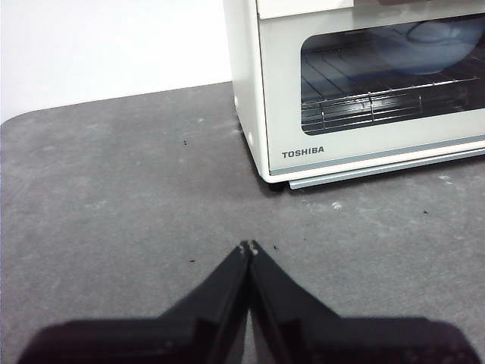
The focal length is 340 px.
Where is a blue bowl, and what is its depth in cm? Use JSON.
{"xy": [425, 47], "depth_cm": 29.9}
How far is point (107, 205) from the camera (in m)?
0.384
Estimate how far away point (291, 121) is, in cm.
31.3
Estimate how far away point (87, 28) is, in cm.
63.9
